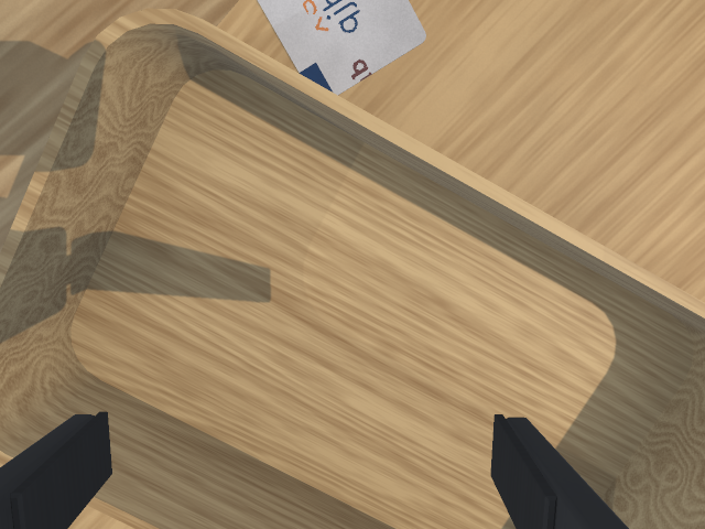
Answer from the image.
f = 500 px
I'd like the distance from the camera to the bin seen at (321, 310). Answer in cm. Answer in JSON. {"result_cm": 23}
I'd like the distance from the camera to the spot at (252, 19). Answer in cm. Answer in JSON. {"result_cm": 21}
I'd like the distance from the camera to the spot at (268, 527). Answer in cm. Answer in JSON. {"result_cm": 20}
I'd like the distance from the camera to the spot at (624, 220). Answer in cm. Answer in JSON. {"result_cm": 22}
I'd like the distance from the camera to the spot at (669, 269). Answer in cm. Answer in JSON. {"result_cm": 22}
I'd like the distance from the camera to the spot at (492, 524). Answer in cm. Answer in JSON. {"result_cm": 24}
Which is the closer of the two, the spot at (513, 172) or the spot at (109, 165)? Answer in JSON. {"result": "spot at (109, 165)"}
